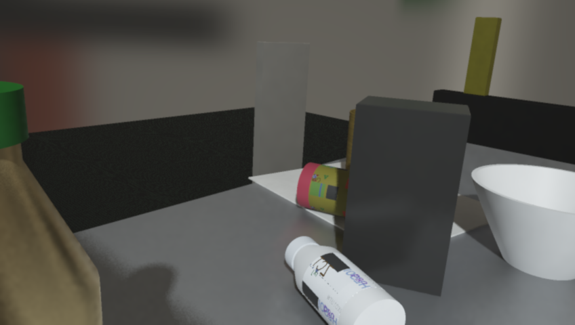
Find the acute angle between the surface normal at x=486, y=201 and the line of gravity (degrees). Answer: 64
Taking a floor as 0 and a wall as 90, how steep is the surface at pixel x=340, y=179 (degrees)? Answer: 40
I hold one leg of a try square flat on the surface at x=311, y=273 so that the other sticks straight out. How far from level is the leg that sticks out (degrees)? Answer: 33
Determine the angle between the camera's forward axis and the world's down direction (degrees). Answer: 74
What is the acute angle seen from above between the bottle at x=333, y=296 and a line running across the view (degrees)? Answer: 65
